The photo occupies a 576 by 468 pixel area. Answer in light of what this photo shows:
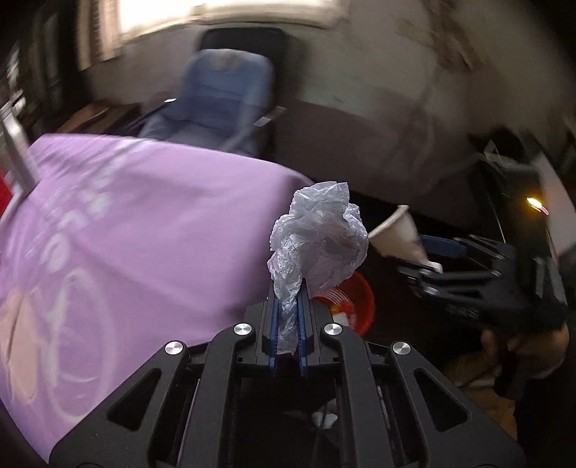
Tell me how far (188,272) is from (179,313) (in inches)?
1.32

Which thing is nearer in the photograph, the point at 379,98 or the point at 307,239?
the point at 307,239

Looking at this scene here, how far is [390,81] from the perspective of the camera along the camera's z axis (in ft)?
2.147

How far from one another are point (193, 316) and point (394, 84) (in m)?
0.950

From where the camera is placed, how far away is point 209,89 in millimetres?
656

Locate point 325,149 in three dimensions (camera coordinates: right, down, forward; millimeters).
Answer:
(177, -397, 1016)

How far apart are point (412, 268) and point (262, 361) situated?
0.146 meters

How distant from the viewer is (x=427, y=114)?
68.7 centimetres

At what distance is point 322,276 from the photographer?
0.410ft

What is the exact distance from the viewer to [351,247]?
0.427 ft

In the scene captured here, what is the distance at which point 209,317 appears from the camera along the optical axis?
5.57 inches

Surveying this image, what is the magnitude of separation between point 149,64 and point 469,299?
145.0 centimetres

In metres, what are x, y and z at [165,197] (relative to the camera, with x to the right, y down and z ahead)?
(-0.131, -0.036, 0.207)

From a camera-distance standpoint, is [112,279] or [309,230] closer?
[309,230]

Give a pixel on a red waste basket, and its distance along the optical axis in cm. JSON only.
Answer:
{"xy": [355, 299], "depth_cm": 59.1}

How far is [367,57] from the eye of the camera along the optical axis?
0.611 meters

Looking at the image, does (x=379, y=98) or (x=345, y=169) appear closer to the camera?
(x=379, y=98)

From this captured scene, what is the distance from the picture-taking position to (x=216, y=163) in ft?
0.775
